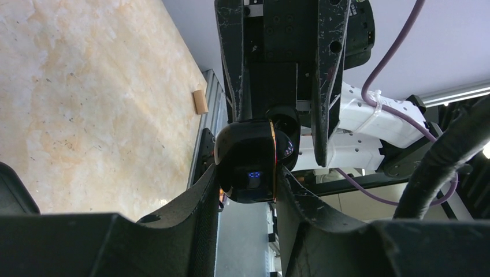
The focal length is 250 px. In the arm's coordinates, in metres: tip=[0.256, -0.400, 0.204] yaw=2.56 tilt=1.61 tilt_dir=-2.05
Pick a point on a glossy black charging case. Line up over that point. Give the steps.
Glossy black charging case: at (247, 158)
Going straight down, the gripper lands at: (31, 225)
Gap right in the picture ≈ -0.023 m (measured in the arm's xy plane; from this camera angle, the point appears right of the landing spot)
Gap up in the picture ≈ -0.012 m (measured in the arm's xy plane; from this camera angle, the point appears above the landing spot)
Picture right, in the arm's axes = (cos(yaw), sin(yaw)) = (cos(2.56), sin(2.56)) = (-0.836, 0.549)
Picture up, in the arm's axes = (-sin(yaw), cos(yaw)) = (-0.549, -0.836)
Move = gap right * picture right + gap up * picture up = -0.023 * (-0.836, 0.549) + (-0.012) * (-0.549, -0.836) = (0.026, -0.003) m
New position = tip + move = (0.256, -0.400) + (0.026, -0.003) = (0.282, -0.403) m
Distance to move = sqrt(0.026^2 + (-0.003)^2) = 0.026 m
Lined up before the move (within 0.02 m)? 0.026 >= 0.02, so no
